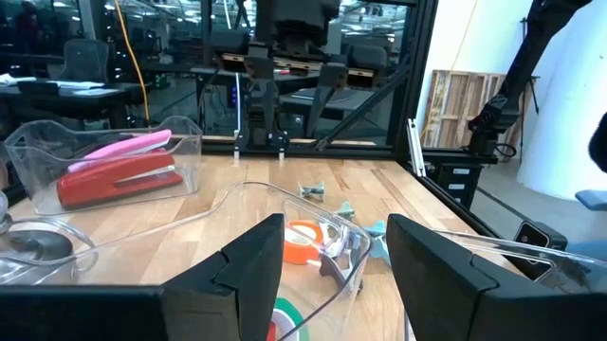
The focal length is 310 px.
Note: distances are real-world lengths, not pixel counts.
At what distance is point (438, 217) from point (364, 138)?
1.162 feet

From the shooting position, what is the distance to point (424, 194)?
0.625m

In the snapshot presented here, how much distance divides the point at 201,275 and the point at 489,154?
0.870 meters

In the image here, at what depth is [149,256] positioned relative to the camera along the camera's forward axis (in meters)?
0.371

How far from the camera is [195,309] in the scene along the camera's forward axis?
4.6 centimetres

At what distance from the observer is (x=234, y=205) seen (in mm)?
514

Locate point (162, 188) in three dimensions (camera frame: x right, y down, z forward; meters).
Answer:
(-0.242, 0.026, 0.516)

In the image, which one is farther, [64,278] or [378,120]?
[378,120]

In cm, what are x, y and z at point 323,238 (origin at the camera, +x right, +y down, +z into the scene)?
(2.4, 8.8, 41.7)

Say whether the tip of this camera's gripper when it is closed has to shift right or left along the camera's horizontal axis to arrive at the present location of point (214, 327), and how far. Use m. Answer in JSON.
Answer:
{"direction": "left", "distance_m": 0.026}

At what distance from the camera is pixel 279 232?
94 mm

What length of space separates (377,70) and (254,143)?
1.513ft

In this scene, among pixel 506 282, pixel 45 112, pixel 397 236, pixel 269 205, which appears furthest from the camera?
pixel 45 112

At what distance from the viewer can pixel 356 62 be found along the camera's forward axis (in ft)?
1.085

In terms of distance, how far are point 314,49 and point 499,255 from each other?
38.3 centimetres

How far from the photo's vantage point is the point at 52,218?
16.52 inches

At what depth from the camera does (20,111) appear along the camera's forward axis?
1.573 metres

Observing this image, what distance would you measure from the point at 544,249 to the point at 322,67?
0.359 meters

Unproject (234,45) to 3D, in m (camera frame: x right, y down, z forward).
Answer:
(-0.076, -0.136, 0.325)

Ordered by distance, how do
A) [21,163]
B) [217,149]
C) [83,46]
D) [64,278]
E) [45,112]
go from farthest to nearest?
[83,46]
[45,112]
[217,149]
[21,163]
[64,278]

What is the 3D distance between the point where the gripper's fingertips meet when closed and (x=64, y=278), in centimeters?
32.7

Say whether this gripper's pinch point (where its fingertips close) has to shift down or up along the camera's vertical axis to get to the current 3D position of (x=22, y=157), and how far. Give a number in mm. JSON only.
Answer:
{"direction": "up", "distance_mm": 39}

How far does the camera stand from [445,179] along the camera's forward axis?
776mm

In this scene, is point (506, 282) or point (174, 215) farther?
point (174, 215)

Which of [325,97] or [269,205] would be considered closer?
[325,97]

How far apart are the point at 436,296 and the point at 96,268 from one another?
38.8 cm

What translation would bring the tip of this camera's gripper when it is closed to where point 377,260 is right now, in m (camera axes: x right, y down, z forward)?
(0.085, 0.096, 0.298)
